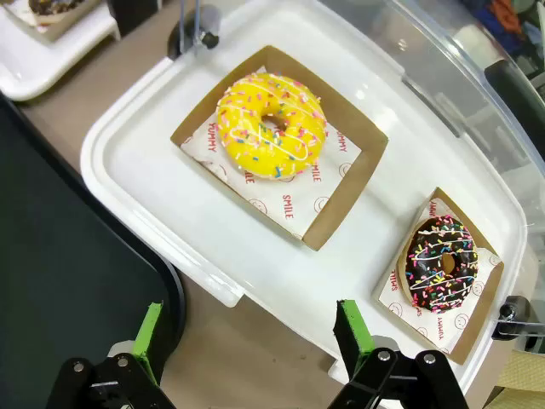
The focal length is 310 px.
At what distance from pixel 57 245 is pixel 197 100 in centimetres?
17.9

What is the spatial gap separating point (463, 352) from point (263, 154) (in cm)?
28.4

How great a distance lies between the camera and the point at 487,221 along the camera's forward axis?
1.041 ft

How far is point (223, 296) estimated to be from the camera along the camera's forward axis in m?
0.221

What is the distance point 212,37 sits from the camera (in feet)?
0.746

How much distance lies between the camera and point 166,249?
217mm

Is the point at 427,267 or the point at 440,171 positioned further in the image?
the point at 440,171

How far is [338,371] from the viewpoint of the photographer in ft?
0.749

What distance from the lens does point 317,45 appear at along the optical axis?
303mm

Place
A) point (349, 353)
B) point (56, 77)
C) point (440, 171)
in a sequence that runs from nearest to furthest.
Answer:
1. point (349, 353)
2. point (56, 77)
3. point (440, 171)

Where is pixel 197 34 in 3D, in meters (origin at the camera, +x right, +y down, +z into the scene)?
(-0.062, -0.144, 0.219)

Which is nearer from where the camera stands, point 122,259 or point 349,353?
point 349,353

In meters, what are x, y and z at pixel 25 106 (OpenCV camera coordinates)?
(-0.249, -0.104, 0.225)

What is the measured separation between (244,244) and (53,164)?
0.187 metres

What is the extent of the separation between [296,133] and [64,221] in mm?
210

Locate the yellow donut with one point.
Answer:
(271, 127)

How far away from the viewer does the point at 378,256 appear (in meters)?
0.276

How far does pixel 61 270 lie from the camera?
0.214m
